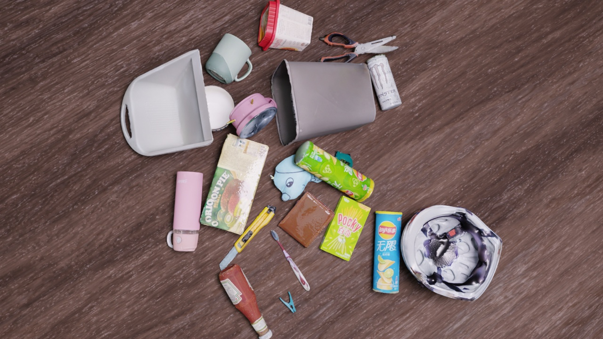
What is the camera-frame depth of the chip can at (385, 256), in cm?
115.1
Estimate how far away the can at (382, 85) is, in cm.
119.6
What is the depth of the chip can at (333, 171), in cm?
112.2
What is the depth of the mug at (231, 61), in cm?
113.8
